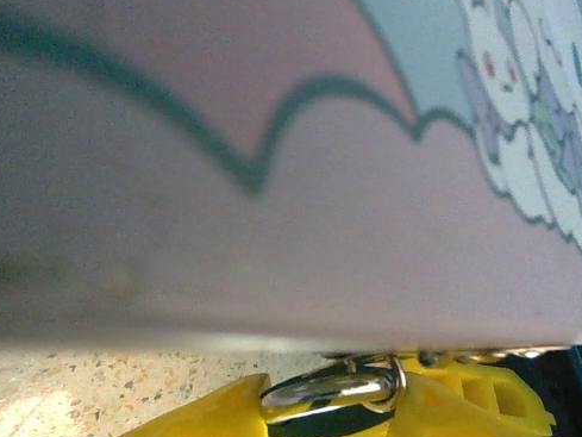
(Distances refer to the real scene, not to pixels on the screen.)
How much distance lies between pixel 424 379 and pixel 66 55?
0.259 ft

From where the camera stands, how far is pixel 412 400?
78 mm

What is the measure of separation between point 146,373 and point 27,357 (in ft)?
0.121

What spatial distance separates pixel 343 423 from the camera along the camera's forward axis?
106 millimetres

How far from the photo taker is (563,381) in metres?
0.145

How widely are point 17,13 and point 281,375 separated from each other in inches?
7.48

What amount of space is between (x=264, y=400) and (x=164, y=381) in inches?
3.23

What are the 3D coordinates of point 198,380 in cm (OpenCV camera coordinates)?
(-3.2, 5.6, 16.0)

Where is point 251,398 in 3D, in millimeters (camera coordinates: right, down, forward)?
(-7, 31, 80)

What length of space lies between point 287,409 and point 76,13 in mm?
65

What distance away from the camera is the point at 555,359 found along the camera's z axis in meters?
0.149

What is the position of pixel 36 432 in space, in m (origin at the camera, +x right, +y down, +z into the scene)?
(-0.063, 0.053, 0.117)

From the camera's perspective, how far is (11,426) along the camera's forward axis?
0.113 metres

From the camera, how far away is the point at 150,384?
0.473ft

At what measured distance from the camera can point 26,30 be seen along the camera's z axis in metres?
0.029

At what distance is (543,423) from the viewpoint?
12.8cm

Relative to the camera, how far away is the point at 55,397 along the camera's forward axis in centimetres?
12.0
